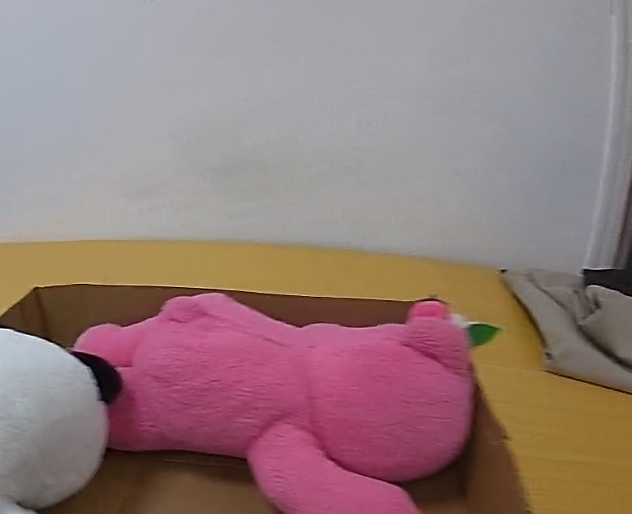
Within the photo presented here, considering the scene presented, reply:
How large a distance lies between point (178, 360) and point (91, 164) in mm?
694

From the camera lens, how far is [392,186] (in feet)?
3.042

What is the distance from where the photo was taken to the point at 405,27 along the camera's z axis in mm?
831

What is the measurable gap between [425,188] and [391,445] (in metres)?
0.674

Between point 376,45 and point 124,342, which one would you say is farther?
point 376,45

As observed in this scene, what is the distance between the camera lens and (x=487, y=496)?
0.318 metres

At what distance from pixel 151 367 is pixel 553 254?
883 mm

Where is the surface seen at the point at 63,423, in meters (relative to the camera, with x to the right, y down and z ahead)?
(-0.160, 0.100, 0.275)

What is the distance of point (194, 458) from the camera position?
37.0 cm

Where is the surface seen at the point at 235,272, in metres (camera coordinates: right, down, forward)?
(-0.129, 0.025, 0.801)

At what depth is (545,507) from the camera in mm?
363

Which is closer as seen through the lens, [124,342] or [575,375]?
[124,342]

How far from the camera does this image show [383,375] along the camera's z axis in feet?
1.096

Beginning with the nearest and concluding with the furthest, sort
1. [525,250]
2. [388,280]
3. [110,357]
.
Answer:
[110,357]
[388,280]
[525,250]

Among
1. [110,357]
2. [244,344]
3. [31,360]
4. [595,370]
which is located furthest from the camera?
[595,370]

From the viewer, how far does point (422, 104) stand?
0.878 meters

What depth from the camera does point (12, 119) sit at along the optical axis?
0.855m

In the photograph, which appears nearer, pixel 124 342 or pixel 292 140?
pixel 124 342

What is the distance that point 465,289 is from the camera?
0.836m

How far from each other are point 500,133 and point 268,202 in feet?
1.520

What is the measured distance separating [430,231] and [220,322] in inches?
25.68

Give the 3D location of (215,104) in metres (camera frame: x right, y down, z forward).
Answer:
(-0.168, -0.284, 0.873)

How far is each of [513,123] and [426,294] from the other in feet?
1.301
